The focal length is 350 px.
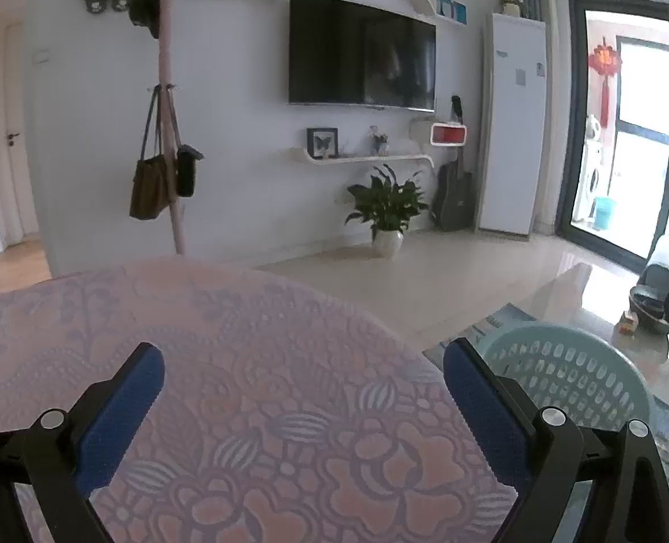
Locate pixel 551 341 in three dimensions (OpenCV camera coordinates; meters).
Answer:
(0.314, 0.105, 0.430)

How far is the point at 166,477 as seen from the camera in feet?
0.52

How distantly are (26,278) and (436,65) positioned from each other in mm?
3216

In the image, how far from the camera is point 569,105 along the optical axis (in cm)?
215.2

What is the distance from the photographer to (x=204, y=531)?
13.4 centimetres

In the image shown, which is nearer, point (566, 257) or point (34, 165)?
point (34, 165)

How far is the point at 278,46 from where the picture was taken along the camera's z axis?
1494mm

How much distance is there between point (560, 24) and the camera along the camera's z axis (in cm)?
186.6

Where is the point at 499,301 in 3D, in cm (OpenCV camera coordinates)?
(87.3, 16.9, 170.0)

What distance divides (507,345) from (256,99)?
5.286 feet

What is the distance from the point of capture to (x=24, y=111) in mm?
982

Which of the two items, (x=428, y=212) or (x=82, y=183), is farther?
(x=428, y=212)

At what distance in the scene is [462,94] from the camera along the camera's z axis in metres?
2.28

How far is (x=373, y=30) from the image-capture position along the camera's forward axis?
1664 millimetres

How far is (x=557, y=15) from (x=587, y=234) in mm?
1874

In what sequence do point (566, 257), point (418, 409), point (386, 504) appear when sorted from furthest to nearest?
point (566, 257), point (418, 409), point (386, 504)

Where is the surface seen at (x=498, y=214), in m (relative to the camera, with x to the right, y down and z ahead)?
(1.279, -0.422, 2.490)

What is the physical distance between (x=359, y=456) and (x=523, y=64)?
8.946 feet

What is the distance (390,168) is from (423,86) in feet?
2.00

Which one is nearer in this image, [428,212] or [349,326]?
[349,326]

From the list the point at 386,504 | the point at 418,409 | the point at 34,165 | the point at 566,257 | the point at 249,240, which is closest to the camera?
the point at 386,504

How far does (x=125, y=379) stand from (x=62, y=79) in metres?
1.73

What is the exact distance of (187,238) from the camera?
167.9 cm
